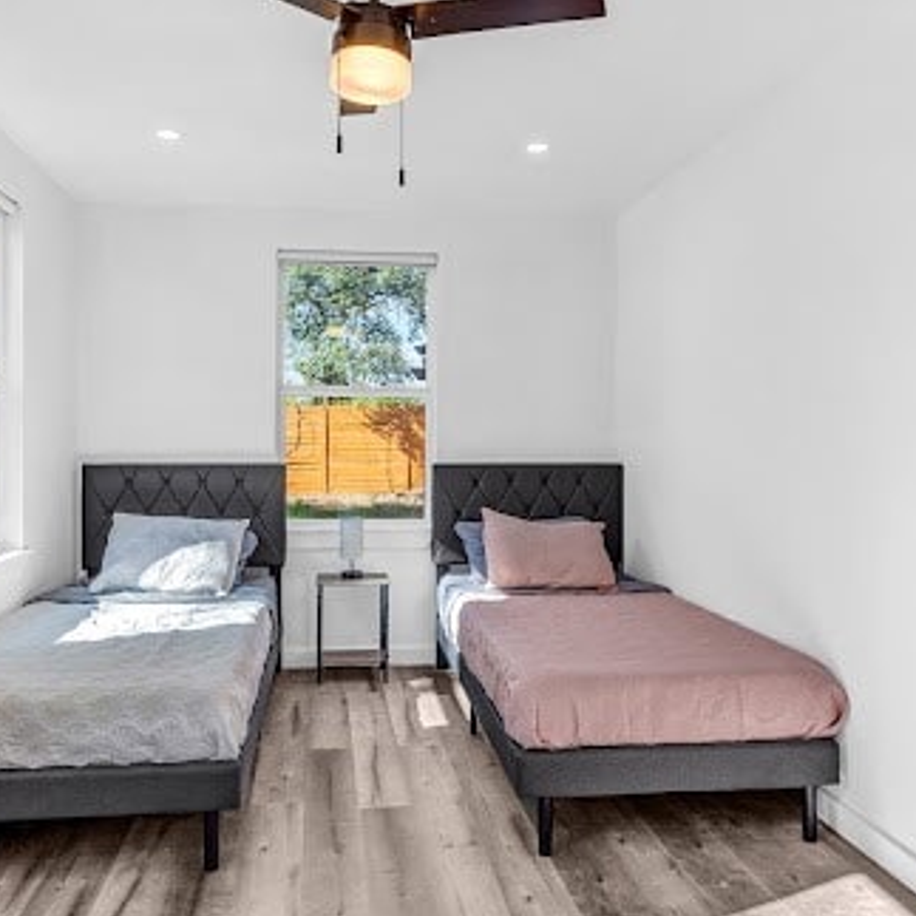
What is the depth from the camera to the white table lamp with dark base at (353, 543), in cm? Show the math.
Edge pixels: (351, 515), (351, 579)
Actual size parallel to the image plane ≈ 35.1 cm
Size in pixels = 579 − 515 = 64 px
Focal length ≈ 990 px
Depth = focal length × actual size / size in pixels = 990 × 35.1 / 64 = 543.0 cm
